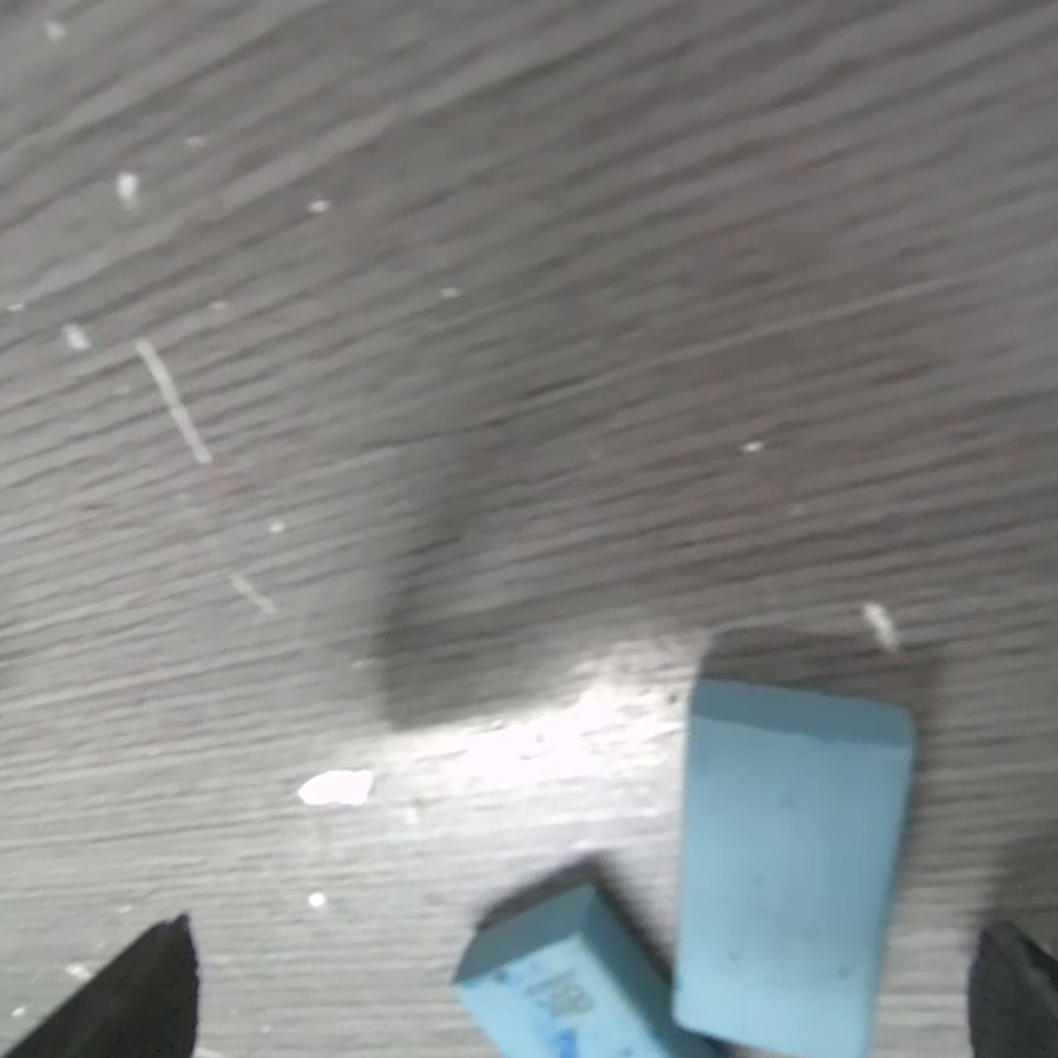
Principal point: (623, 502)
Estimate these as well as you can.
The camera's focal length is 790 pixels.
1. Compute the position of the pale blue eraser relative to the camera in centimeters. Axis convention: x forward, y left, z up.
(9.4, -2.3, -4.1)
